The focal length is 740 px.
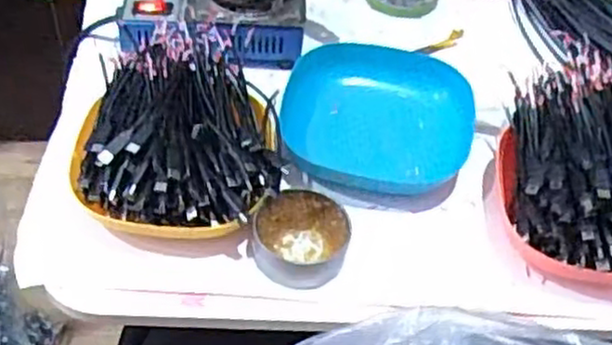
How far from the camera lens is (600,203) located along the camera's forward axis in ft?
1.50

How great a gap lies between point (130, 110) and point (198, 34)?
0.09 m

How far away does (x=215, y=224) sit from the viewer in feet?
1.58

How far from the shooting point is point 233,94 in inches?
21.23

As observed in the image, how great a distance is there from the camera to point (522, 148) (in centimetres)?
53.1

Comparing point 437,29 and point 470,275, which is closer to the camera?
point 470,275

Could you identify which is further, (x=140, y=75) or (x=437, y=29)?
(x=437, y=29)

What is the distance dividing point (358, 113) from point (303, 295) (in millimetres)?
166

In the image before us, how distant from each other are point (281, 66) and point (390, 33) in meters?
0.12

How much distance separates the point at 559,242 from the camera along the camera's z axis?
0.48 metres

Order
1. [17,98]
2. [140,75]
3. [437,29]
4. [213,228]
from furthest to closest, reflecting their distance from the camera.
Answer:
[17,98] > [437,29] > [140,75] > [213,228]

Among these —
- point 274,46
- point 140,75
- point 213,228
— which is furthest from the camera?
point 274,46

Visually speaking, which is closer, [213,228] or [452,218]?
[213,228]

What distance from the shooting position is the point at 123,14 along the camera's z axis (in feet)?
1.96

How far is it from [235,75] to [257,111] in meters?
0.03

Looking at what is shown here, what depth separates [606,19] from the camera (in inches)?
25.96

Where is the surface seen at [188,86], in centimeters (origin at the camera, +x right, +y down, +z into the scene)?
(-8.2, -6.0, 51.7)

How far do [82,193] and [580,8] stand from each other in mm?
449

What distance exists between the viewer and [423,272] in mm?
504

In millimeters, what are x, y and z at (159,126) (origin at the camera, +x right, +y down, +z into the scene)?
(-97, -30, 484)

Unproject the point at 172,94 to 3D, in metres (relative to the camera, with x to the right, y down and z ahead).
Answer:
(-0.093, -0.054, 0.508)

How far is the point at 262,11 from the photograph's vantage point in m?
0.60

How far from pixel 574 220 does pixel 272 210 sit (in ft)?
0.61
